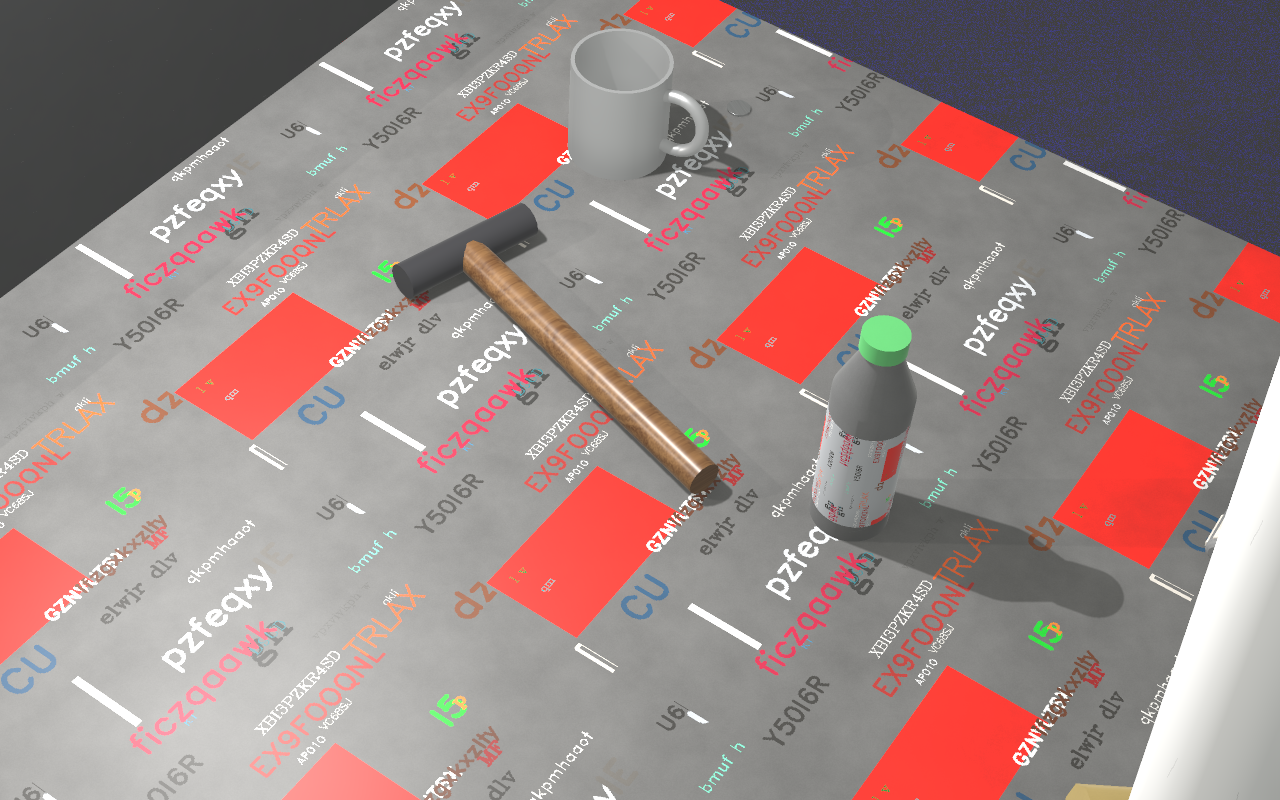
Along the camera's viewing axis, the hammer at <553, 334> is 1.35 m out.
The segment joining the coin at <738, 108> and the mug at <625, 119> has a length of 0.14 m.
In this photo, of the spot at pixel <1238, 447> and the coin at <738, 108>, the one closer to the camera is the spot at pixel <1238, 447>.
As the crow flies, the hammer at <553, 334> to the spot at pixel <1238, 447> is 0.48 m.
